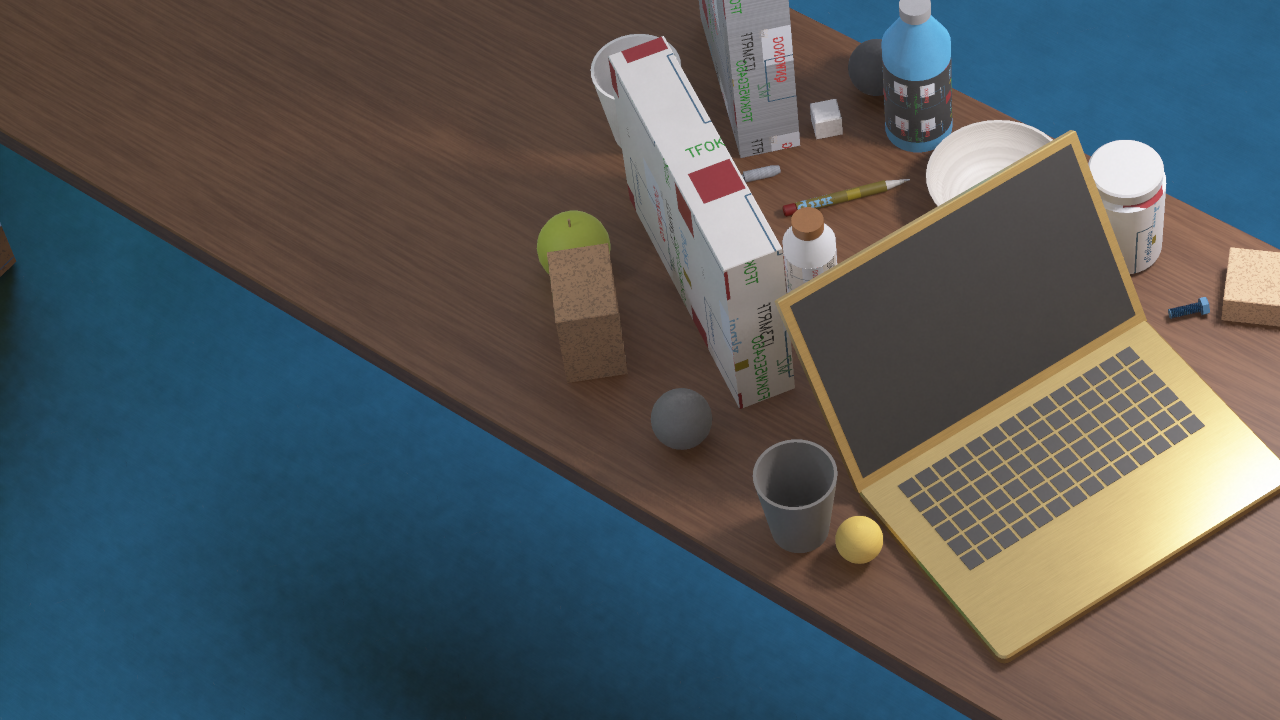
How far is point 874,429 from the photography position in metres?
2.812

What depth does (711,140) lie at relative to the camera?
2.815 m

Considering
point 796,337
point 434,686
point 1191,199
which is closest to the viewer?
point 796,337

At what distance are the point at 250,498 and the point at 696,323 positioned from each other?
100.6cm

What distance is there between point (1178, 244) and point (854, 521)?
0.456 metres

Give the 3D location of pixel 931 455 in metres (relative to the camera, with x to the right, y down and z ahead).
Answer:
(0.266, 0.087, 2.836)

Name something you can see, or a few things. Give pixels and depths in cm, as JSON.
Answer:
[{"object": "block", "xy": [826, 119], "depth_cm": 306.2}, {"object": "laptop", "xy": [1020, 404], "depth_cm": 286.0}]

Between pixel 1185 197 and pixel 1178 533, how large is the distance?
1231mm

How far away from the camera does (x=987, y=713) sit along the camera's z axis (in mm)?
2690

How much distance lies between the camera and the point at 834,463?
9.016 feet

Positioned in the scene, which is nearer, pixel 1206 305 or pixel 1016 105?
pixel 1206 305

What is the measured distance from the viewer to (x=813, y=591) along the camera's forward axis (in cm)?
277.7

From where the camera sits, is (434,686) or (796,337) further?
(434,686)

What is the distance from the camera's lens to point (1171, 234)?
9.753 ft

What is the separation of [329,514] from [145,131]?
735mm

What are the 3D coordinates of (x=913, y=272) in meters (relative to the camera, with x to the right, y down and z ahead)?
(0.246, -0.079, 2.794)

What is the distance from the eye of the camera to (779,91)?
300.8 centimetres

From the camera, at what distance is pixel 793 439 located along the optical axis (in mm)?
2767
